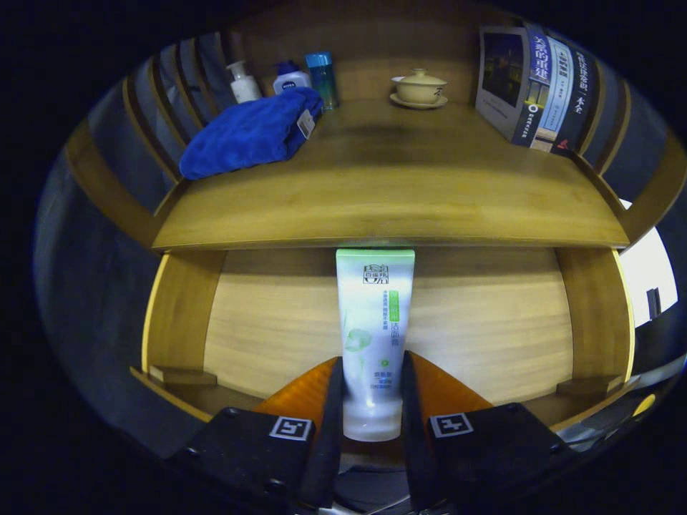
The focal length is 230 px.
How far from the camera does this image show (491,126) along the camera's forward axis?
0.815 feet

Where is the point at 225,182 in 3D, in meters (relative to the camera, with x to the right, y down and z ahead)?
(-0.156, -0.111, 0.262)

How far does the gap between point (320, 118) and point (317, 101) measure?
0.04 meters

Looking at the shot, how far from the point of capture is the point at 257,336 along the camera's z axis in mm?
288

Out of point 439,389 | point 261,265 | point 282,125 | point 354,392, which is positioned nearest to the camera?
point 439,389

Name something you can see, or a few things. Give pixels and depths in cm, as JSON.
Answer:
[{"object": "saucer", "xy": [419, 106], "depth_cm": 28.7}, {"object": "countertop", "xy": [395, 207], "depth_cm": 18.8}, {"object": "folded blue towel", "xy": [248, 132], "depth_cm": 22.8}, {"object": "open wooden drawer", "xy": [266, 322], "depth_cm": 29.7}]

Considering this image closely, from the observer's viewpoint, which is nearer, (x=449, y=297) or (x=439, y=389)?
(x=439, y=389)

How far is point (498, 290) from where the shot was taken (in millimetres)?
253

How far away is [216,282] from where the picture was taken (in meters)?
0.33

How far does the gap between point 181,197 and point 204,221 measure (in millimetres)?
103

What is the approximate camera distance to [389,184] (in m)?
0.20

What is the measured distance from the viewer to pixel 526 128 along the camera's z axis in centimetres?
17.8

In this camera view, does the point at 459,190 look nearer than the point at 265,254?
Yes

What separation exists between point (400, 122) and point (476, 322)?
1.076 ft

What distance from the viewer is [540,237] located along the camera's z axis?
0.475 feet

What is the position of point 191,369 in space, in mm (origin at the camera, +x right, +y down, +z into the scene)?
(-225, 175, 243)

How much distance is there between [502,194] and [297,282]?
0.28 meters

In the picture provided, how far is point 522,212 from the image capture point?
0.16 meters
